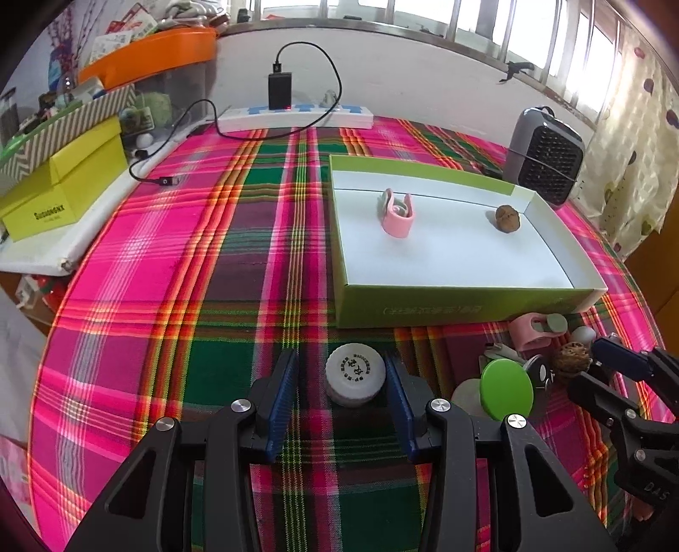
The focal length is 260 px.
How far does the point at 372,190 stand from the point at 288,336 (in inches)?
6.26

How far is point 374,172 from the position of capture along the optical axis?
214mm

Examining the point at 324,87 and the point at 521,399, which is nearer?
the point at 521,399

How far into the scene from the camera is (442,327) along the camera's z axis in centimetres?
14.5

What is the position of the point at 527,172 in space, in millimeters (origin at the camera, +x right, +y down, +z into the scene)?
(242, -150, 247)

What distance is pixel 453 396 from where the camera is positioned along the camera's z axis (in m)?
0.117

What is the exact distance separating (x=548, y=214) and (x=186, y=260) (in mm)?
344

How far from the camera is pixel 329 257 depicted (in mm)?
172

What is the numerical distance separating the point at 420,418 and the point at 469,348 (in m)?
0.083

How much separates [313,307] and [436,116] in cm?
57.0

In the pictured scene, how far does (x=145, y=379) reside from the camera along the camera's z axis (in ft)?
0.353

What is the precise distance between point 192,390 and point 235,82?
1.986ft

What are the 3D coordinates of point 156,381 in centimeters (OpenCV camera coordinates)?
(-9.8, 4.9, 10.8)

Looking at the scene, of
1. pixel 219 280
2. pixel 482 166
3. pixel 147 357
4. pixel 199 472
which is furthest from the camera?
pixel 482 166

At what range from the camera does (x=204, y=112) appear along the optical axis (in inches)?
16.45

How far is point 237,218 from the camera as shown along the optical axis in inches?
7.62

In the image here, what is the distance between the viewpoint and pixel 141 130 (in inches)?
12.09

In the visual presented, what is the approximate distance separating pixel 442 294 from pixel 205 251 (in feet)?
0.510

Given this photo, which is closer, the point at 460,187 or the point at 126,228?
the point at 126,228

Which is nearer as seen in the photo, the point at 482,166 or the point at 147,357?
the point at 147,357

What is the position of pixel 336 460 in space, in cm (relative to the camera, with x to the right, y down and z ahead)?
(-0.1, 7.6, 9.8)

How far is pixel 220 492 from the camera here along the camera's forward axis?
0.043 meters

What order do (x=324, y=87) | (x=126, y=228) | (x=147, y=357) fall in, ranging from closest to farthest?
(x=147, y=357), (x=126, y=228), (x=324, y=87)
